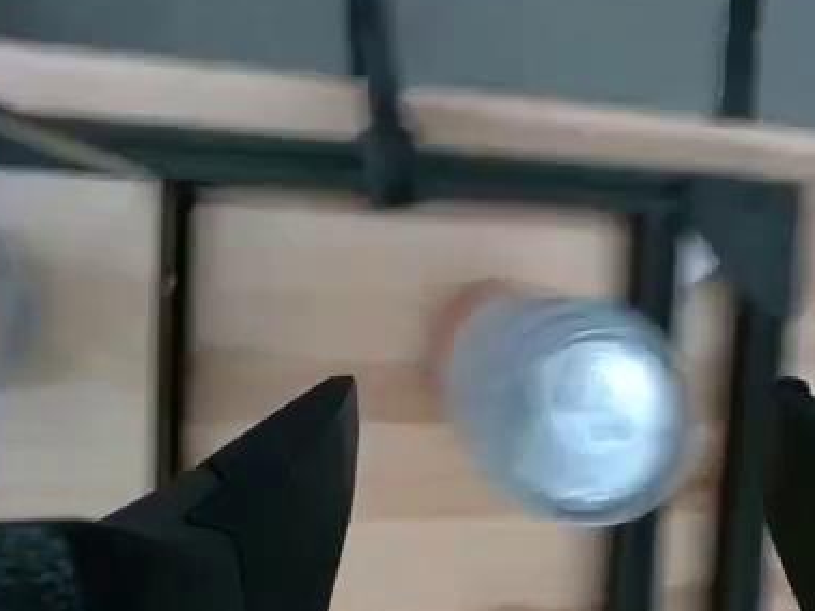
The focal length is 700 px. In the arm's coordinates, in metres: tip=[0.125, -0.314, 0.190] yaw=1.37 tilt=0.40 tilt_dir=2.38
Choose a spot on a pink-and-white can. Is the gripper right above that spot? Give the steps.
Pink-and-white can: at (566, 399)
Going straight down, the gripper lands at: (430, 331)
Offset right in the picture: about 0.024 m
Offset up in the picture: about -0.011 m
Picture right, in the arm's axes = (cos(yaw), sin(yaw)) = (cos(1.37), sin(1.37)) = (0.199, 0.980)
Picture up, in the arm's axes = (-sin(yaw), cos(yaw)) = (-0.980, 0.199)
Move = offset right * picture right + offset up * picture up = 0.024 * (0.199, 0.980) + (-0.011) * (-0.980, 0.199) = (0.016, 0.021) m
New position = tip + move = (0.125, -0.314) + (0.016, 0.021) = (0.141, -0.293) m
Length of the move = sqrt(0.016^2 + 0.021^2) = 0.026 m
Lined up (within 0.02 m)? 0.026 >= 0.02, so no
